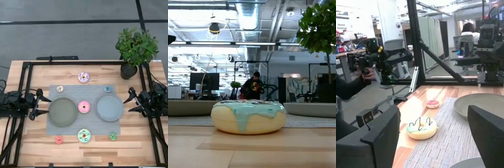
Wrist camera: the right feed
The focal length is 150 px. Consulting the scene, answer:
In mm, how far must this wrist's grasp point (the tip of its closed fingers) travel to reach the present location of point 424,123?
314

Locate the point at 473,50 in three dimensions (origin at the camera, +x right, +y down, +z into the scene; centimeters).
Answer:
(20.3, -12.8, 57.9)

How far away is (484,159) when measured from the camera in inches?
3.34

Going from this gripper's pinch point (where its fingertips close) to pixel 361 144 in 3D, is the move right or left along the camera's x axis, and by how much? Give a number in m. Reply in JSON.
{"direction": "left", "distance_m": 0.032}

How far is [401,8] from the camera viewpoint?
3666 mm

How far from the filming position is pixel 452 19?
4.388 m

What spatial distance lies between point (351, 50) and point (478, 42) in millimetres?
3372

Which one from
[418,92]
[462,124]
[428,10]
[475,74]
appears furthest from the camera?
[428,10]

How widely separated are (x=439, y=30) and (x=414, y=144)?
445.0 centimetres

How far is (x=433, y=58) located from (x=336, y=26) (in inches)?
173.47

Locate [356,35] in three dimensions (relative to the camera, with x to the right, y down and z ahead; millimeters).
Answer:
(-1602, -1224, 3825)

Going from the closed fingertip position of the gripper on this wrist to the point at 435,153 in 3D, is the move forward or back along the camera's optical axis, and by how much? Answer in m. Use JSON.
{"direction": "forward", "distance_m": 0.229}

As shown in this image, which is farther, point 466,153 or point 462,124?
point 462,124

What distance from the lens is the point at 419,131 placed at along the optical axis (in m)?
0.384

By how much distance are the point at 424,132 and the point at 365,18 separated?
4956mm

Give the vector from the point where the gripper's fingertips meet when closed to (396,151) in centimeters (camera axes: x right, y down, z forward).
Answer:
(-6.7, 14.3, 25.0)

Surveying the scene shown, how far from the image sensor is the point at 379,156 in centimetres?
6.6

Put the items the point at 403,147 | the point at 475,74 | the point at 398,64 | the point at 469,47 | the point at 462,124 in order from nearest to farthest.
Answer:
the point at 403,147 → the point at 462,124 → the point at 469,47 → the point at 475,74 → the point at 398,64

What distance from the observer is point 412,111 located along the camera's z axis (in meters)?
0.550

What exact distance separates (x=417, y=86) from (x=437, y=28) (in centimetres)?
393.5

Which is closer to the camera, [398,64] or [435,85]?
[435,85]

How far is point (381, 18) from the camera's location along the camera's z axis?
3.332 m

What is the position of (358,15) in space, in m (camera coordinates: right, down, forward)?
(-1.809, -2.016, 4.446)

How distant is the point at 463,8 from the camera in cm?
424.2

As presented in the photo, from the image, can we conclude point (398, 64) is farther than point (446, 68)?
Yes

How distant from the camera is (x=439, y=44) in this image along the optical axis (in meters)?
4.454

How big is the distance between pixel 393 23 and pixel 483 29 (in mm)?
3259
